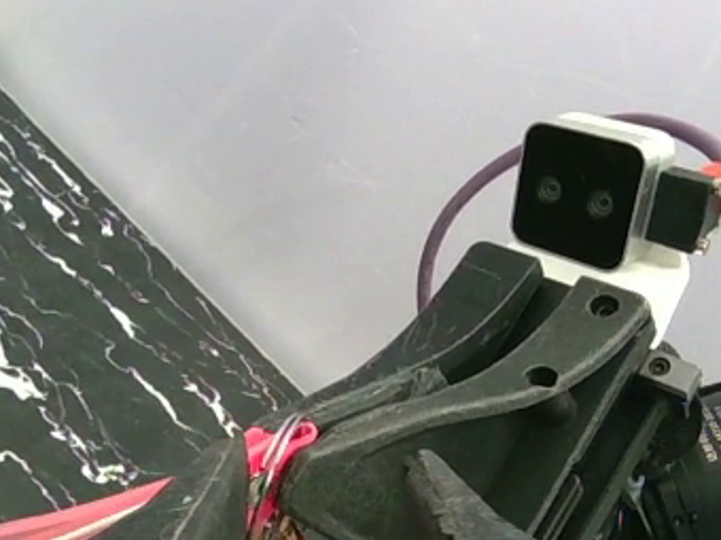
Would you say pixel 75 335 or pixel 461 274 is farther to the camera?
pixel 75 335

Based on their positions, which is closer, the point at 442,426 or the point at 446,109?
the point at 442,426

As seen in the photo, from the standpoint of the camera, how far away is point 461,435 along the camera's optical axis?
197 millimetres

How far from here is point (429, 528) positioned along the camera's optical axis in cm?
11.4

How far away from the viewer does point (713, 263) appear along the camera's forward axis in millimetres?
648

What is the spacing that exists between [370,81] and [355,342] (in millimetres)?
221

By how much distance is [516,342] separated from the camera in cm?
23.6

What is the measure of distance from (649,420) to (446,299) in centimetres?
6.6

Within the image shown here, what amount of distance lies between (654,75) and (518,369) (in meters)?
0.486

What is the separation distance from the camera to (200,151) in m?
0.733

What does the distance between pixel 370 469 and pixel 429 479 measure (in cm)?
5.1

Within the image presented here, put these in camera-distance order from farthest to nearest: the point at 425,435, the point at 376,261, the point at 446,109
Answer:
the point at 376,261, the point at 446,109, the point at 425,435

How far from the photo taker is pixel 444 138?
680 millimetres

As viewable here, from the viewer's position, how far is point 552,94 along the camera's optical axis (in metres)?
0.651

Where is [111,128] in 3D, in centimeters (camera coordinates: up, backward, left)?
(12.6, -75.2, 22.3)

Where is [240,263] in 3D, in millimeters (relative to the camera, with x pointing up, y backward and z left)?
(5, -748, 108)

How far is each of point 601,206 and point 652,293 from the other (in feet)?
0.102

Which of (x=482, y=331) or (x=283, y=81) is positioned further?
(x=283, y=81)

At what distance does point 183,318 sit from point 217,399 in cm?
7.9

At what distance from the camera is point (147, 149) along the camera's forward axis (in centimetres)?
74.6

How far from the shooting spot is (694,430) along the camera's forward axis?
0.897 ft

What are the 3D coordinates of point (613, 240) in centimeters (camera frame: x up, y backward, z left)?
(0.9, -26.1, -7.8)

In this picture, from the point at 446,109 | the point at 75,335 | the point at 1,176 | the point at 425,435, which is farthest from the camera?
the point at 446,109
